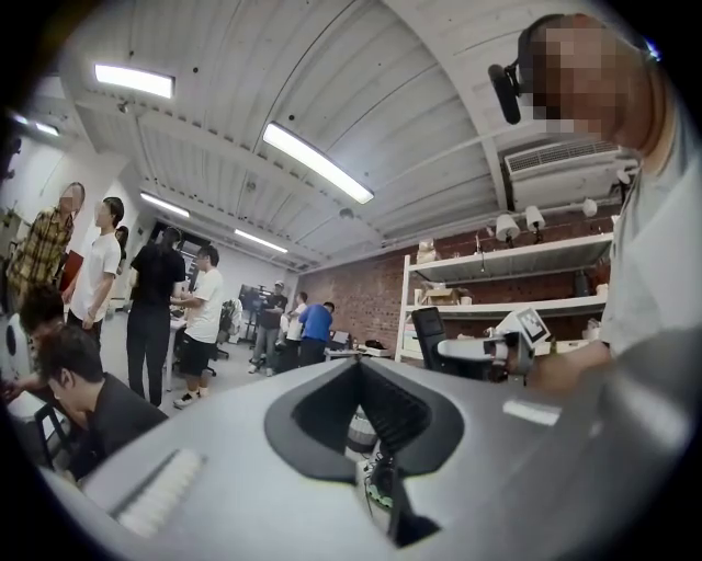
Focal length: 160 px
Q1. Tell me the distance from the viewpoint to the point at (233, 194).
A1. Roughly 2345mm.

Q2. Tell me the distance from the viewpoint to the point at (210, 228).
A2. Roughly 3177mm.

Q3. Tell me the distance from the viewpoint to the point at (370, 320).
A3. Roughly 2776mm.

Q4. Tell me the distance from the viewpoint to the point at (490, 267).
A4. Roughly 1313mm.

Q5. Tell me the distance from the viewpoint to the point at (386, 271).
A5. Roughly 2854mm.

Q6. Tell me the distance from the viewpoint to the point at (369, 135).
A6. Roughly 1306mm.

